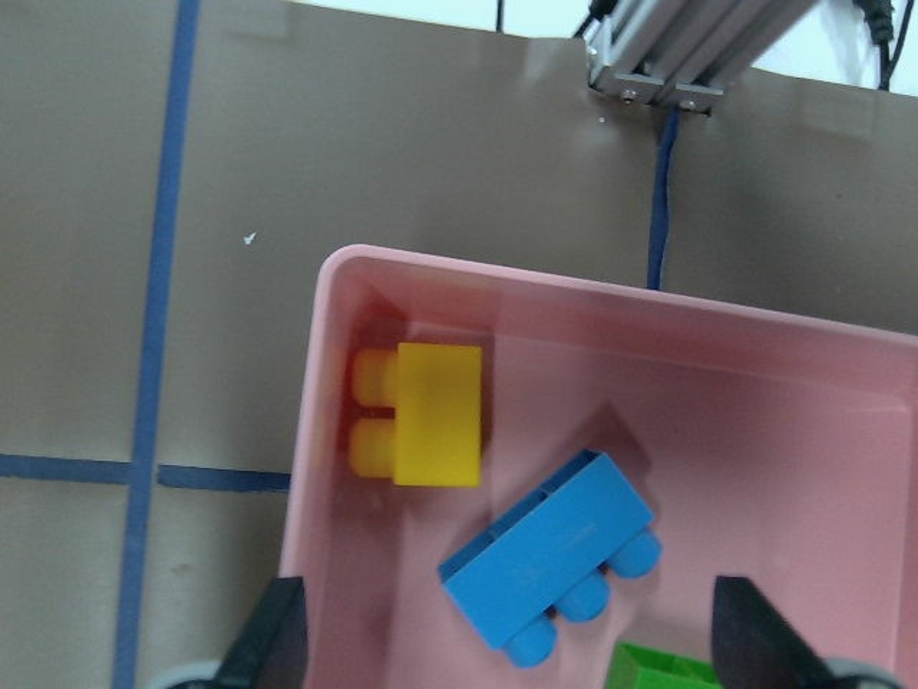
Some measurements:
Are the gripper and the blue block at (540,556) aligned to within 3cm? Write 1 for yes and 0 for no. 0
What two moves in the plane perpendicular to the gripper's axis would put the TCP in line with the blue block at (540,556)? Right 21mm, down 50mm.
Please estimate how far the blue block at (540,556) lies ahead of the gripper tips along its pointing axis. 130mm.
